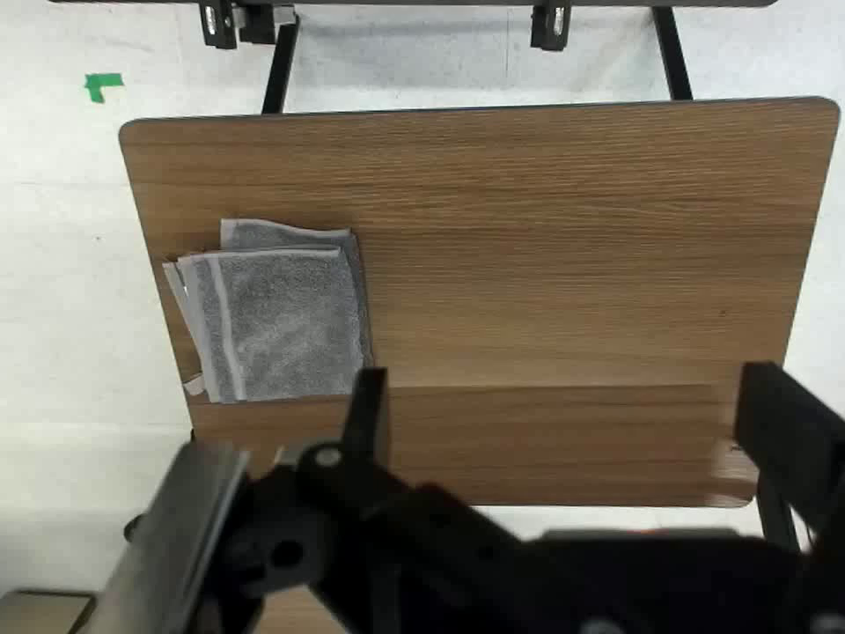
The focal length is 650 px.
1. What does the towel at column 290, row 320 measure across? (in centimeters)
Maybe 16.8 cm.
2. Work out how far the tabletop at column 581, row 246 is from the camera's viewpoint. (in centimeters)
Its depth is about 59.2 cm.
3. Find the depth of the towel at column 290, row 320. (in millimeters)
The depth is 603 mm.
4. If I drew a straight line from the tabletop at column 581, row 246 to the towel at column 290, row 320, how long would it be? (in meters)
The distance is about 0.278 m.
